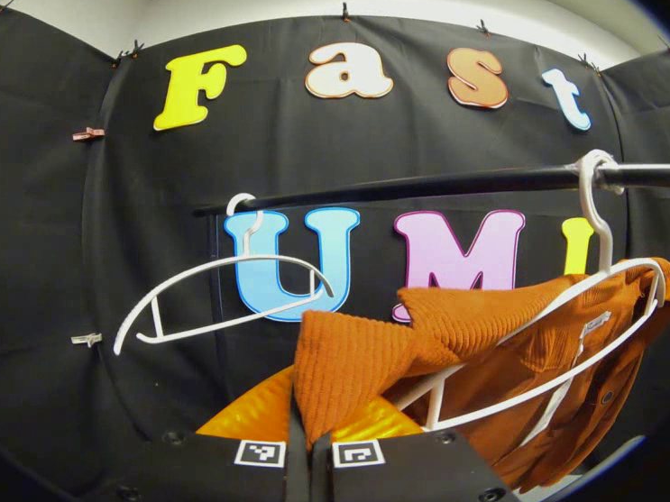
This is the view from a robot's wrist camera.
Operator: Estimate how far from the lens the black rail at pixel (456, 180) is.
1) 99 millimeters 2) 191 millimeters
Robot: 2
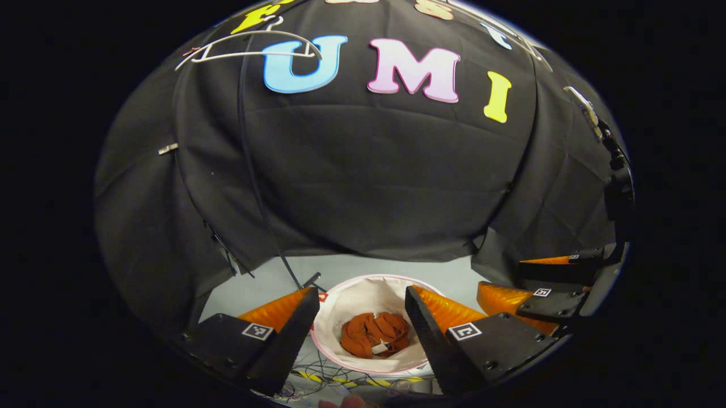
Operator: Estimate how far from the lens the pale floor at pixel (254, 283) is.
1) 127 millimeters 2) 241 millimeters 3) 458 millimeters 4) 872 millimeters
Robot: 4
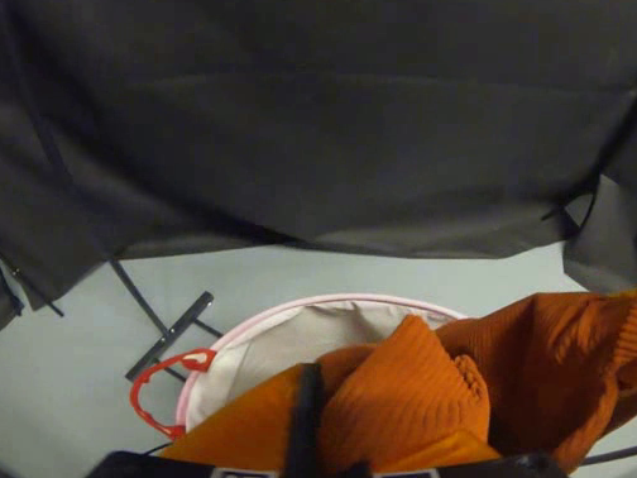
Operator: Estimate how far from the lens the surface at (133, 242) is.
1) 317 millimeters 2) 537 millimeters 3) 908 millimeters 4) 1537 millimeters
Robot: 3
